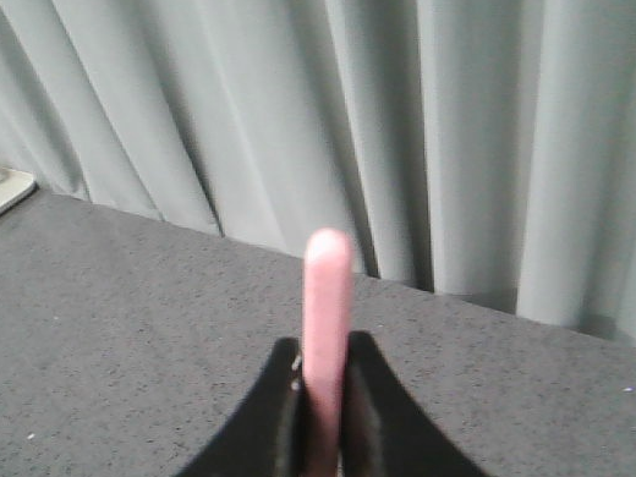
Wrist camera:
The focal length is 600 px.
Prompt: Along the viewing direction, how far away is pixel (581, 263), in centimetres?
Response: 52.9 centimetres.

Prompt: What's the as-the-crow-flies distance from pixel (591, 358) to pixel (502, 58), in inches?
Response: 10.6 inches.

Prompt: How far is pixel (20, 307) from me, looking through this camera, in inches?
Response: 27.6 inches.

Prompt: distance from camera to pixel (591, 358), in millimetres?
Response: 530 millimetres.

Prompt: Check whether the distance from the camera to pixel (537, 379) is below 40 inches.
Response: Yes.

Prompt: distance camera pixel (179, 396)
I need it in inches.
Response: 22.4 inches.

